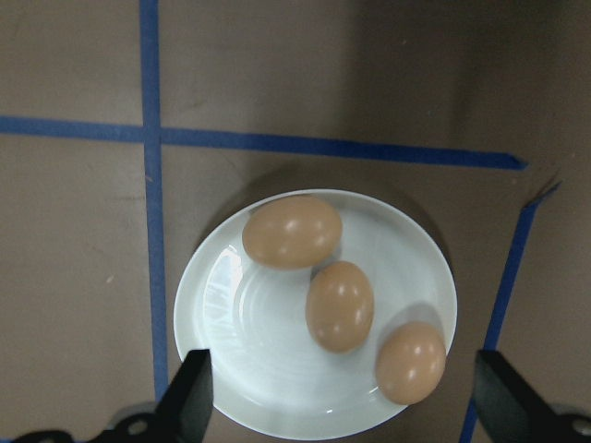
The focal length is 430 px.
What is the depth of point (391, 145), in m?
0.259
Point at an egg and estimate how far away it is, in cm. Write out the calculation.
Location: (339, 305)
Opposite edges: (340, 261), (340, 353)
Apparent size = 353 − 261 = 92 px
Physical size ≈ 5.8 cm
Depth = focal length × physical size ÷ apparent size = 430 × 5.8 ÷ 92 = 27.1 cm
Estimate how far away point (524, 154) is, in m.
0.263
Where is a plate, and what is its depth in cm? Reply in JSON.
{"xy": [241, 341], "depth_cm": 29.7}
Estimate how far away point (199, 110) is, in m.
0.247
